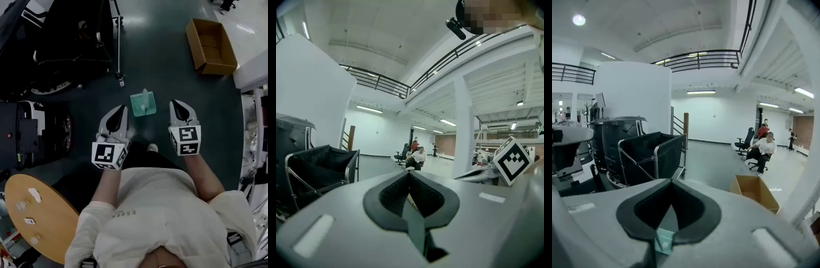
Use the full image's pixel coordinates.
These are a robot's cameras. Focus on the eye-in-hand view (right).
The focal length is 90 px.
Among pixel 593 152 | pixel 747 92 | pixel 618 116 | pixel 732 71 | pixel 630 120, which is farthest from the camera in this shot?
pixel 747 92

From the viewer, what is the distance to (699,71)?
8.726ft

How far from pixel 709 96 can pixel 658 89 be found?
3.008 metres

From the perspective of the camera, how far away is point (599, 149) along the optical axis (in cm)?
107.0

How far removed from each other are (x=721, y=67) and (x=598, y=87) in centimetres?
418.7

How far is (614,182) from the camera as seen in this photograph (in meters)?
0.906

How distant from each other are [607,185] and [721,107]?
448.4 cm

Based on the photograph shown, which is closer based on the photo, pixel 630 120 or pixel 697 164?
pixel 630 120

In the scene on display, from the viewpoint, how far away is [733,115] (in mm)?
3661

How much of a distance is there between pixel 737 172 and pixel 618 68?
3937 millimetres

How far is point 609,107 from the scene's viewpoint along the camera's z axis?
5.589ft

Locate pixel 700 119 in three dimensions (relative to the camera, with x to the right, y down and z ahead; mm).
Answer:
(682, -700, 4094)

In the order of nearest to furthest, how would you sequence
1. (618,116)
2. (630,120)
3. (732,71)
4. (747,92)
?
(630,120), (618,116), (732,71), (747,92)

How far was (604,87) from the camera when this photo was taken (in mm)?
1699

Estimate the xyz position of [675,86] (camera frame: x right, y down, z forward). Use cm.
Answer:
(-38.4, -201.3, 334.9)

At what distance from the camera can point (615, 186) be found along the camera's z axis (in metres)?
0.877

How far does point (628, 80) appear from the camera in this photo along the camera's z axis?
1524mm

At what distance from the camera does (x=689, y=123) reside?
4245 mm

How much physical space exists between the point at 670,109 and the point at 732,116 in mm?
3195

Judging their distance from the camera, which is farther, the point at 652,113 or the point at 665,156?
the point at 652,113

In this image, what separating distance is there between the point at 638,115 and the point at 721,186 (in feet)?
6.626

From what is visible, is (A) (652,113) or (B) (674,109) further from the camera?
(B) (674,109)

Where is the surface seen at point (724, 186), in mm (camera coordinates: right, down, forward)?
(661, 857, 1254)
